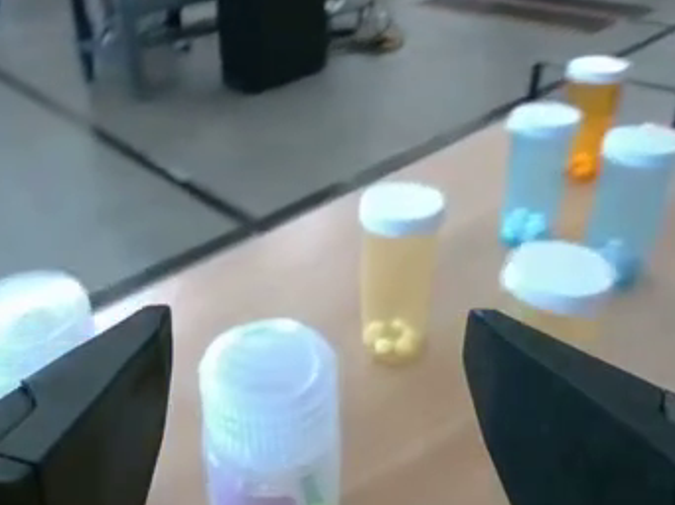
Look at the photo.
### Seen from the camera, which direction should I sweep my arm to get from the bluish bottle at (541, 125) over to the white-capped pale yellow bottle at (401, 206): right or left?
Left.

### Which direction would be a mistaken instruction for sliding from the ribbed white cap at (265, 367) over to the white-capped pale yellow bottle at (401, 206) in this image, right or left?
Left.

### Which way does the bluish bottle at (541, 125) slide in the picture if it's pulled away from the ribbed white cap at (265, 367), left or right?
Right.

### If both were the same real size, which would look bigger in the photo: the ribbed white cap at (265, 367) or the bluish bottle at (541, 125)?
The ribbed white cap.

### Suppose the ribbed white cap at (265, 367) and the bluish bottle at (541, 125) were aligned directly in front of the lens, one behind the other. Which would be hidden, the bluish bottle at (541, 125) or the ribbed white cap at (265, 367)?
The bluish bottle.

